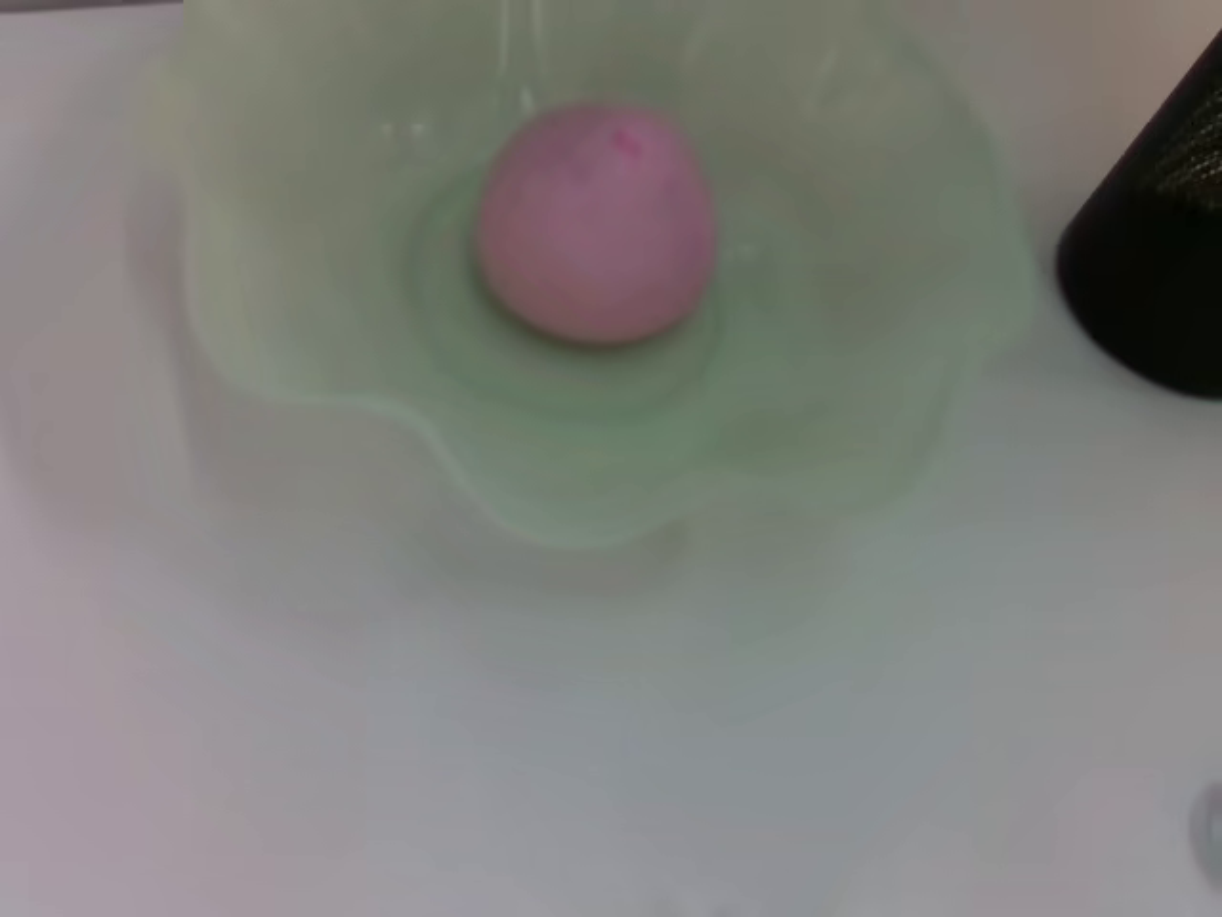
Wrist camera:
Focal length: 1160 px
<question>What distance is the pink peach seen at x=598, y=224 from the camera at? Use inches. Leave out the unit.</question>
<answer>11.4</answer>
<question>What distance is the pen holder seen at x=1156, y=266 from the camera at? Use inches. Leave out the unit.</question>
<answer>13.2</answer>
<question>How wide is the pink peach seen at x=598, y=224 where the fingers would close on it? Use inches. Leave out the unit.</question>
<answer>2.5</answer>
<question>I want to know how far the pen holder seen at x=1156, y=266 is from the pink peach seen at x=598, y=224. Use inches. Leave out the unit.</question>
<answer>6.5</answer>
